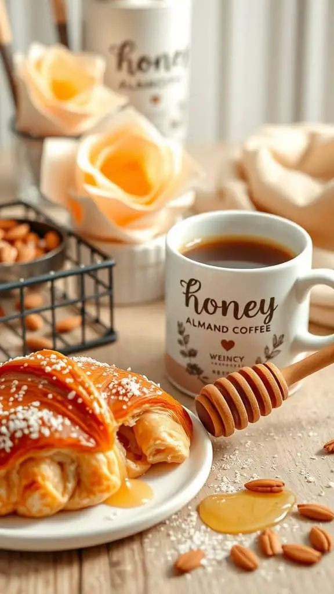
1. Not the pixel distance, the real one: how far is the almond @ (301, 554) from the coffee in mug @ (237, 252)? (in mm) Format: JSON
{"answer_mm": 241}
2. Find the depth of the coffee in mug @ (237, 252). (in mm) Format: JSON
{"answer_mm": 899}
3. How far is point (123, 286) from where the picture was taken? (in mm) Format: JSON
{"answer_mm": 1028}
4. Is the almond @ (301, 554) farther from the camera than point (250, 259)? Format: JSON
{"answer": false}
